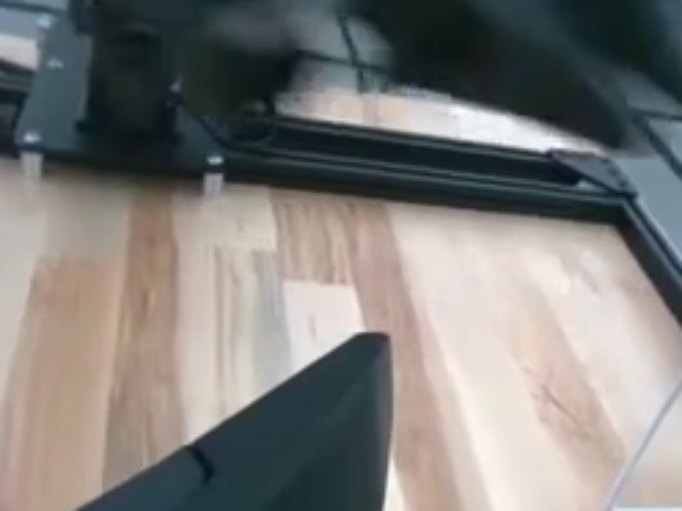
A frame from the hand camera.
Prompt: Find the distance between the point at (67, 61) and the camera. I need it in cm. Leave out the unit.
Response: 66.3

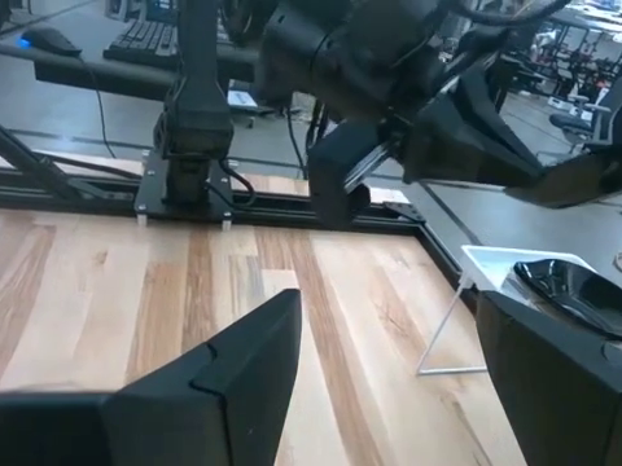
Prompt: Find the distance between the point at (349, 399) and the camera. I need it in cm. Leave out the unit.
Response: 39.8

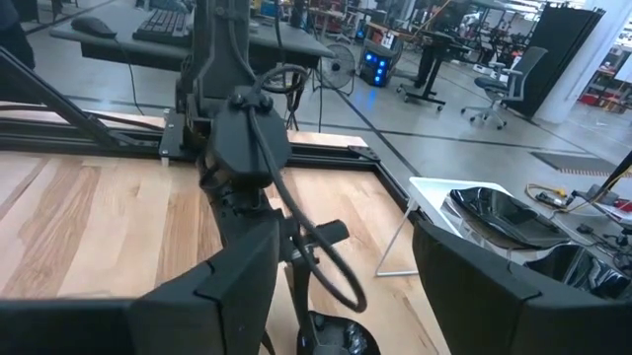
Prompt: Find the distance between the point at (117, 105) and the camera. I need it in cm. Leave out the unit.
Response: 246.6

